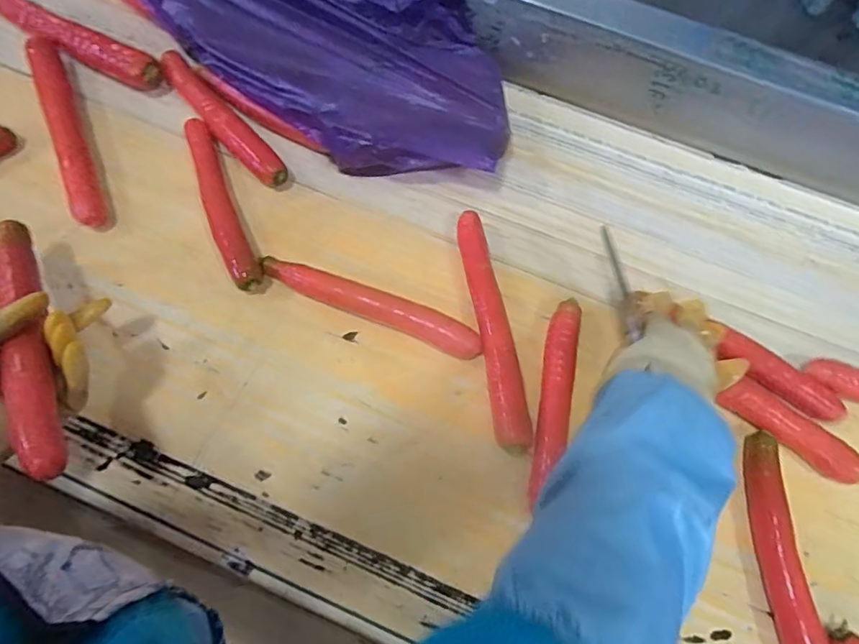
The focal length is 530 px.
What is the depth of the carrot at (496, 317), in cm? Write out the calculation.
Opposite edges: (470, 210), (517, 451)
True size ≈ 26.4 cm
Apparent size = √((517 − 470)² + (451 − 210)²) = 246 px
Distance from the camera = focal length × true size ÷ apparent size = 530 × 26.4 ÷ 246 = 56.9 cm
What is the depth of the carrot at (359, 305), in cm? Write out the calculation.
Opposite edges: (262, 259), (483, 349)
True size ≈ 25.8 cm
Apparent size = √((483 − 262)² + (349 − 259)²) = 239 px
Distance from the camera = focal length × true size ÷ apparent size = 530 × 25.8 ÷ 239 = 57.2 cm
